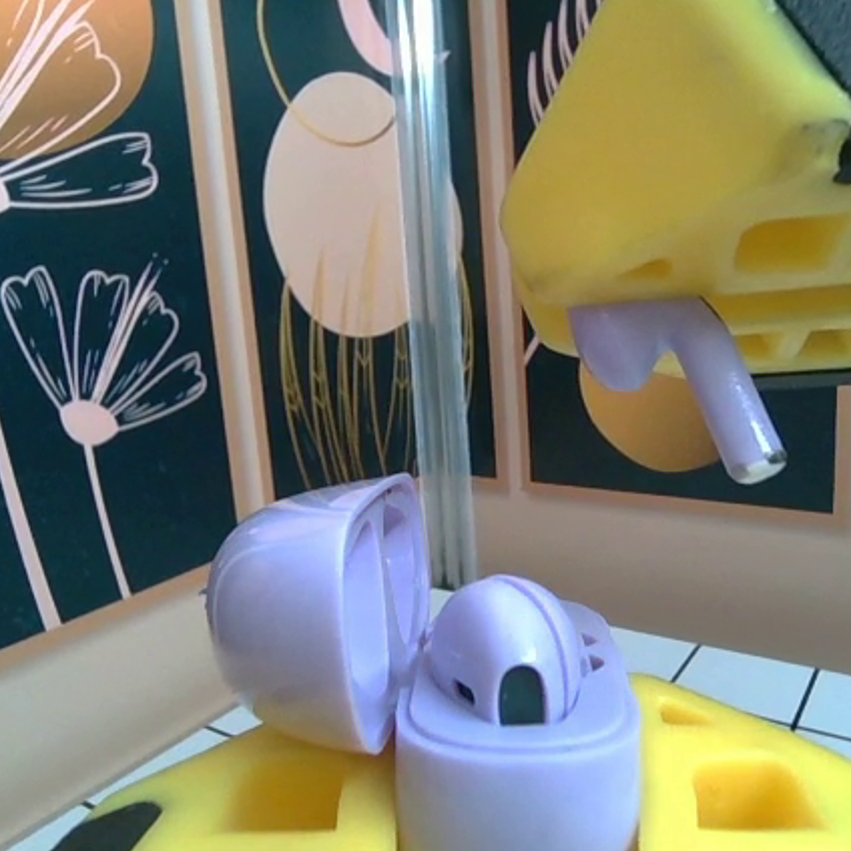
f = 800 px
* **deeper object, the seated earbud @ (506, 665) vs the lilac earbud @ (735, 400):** the lilac earbud
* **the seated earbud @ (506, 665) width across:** 0.013m
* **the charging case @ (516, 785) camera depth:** 0.055m
